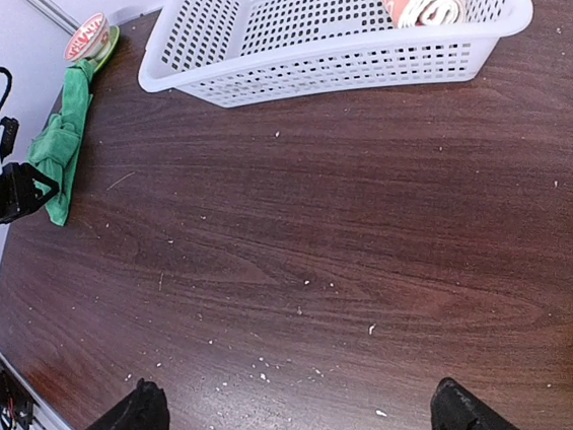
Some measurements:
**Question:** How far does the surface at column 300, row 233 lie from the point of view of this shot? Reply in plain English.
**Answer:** The distance between the lens and the surface at column 300, row 233 is 0.300 meters.

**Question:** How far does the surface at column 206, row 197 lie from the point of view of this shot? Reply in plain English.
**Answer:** The distance between the lens and the surface at column 206, row 197 is 0.353 meters.

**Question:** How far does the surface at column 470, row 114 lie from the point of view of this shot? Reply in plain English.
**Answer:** The distance between the lens and the surface at column 470, row 114 is 0.270 meters.

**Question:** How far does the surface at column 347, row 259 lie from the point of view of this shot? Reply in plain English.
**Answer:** The distance between the lens and the surface at column 347, row 259 is 0.277 meters.

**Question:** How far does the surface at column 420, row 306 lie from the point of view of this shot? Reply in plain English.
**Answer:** The distance between the lens and the surface at column 420, row 306 is 0.243 meters.

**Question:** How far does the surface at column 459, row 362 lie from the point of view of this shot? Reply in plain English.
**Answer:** The distance between the lens and the surface at column 459, row 362 is 0.218 meters.

